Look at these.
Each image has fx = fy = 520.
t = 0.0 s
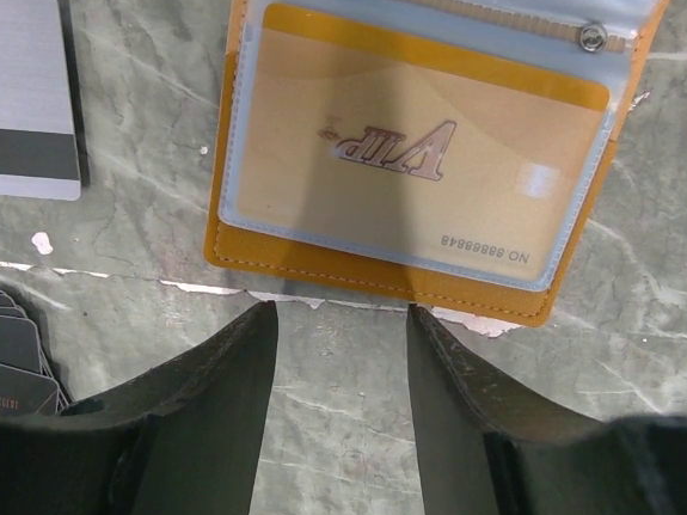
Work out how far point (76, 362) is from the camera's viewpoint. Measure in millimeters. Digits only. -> 176
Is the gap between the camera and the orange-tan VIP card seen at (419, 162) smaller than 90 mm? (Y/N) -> N.
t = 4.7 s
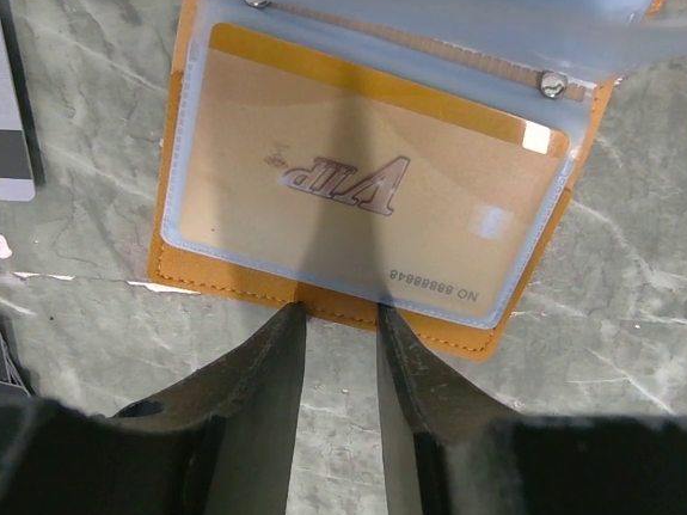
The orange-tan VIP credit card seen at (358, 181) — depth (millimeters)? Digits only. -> 126
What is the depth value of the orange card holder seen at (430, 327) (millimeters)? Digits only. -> 151
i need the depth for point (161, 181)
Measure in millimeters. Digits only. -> 137
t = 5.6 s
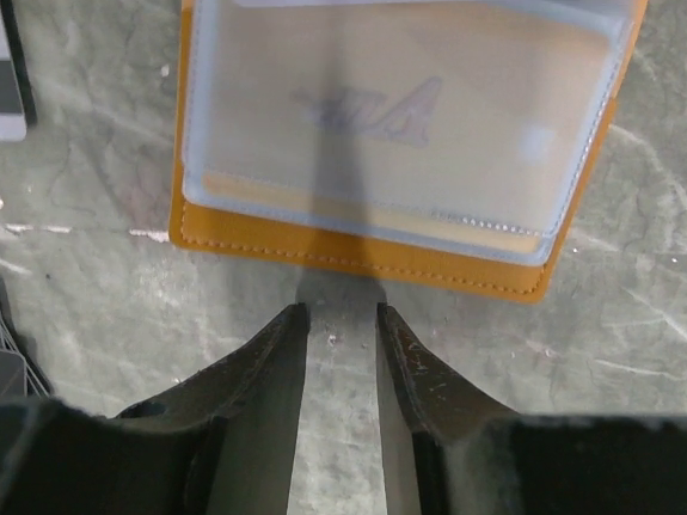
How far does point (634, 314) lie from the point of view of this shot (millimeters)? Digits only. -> 151
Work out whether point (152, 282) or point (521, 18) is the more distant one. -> point (152, 282)
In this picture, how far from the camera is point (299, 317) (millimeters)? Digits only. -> 128
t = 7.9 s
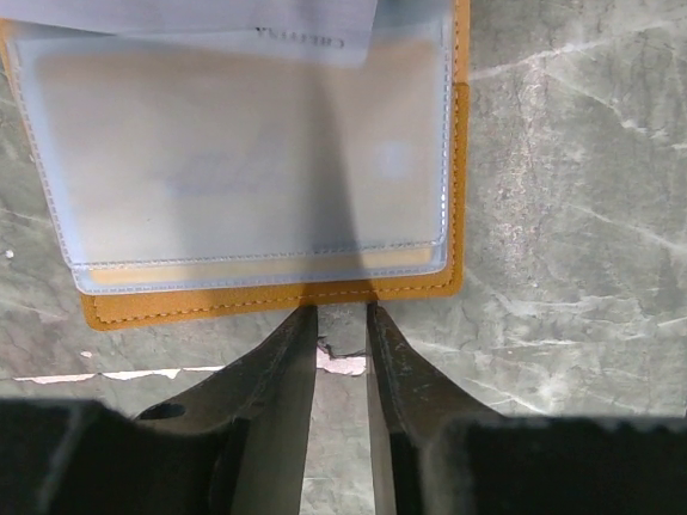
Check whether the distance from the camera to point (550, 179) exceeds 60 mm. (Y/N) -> Y.
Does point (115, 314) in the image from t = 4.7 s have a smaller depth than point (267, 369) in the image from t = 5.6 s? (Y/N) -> N.
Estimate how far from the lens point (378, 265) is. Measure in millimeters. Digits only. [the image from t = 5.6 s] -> 141
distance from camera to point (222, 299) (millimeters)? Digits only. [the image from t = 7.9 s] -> 146
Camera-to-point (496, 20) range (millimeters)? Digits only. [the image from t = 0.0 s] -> 120
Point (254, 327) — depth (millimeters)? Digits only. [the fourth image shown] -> 154
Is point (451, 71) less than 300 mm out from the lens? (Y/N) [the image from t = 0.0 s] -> Y.
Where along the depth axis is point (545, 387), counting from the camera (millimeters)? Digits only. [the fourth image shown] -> 166
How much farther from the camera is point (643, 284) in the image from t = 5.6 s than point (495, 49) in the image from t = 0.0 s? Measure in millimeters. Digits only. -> 25
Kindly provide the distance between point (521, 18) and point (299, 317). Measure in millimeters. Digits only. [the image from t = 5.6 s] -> 85
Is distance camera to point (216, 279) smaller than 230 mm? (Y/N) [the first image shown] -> Y.
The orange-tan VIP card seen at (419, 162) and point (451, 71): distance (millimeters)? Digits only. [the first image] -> 23
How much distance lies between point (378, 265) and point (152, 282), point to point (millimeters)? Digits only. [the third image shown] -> 65
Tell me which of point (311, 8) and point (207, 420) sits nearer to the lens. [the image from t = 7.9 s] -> point (207, 420)
